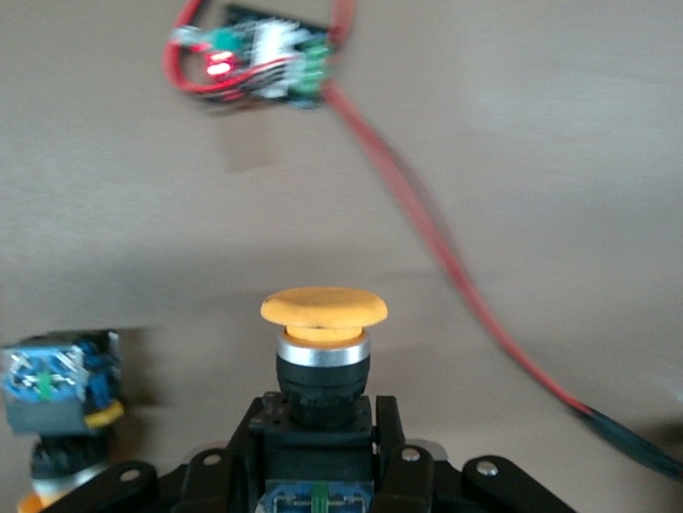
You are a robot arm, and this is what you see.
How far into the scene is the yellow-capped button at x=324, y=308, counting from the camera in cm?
approximately 13.3 cm
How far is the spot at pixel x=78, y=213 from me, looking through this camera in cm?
approximately 20.3 cm
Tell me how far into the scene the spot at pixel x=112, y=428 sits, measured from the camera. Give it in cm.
approximately 21.6 cm
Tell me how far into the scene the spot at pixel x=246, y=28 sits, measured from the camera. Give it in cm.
approximately 18.1 cm
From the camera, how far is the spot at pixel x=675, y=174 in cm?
approximately 19.1 cm
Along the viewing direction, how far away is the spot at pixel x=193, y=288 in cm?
approximately 20.6 cm
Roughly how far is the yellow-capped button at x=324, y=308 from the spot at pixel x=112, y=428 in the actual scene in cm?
approximately 15.2 cm
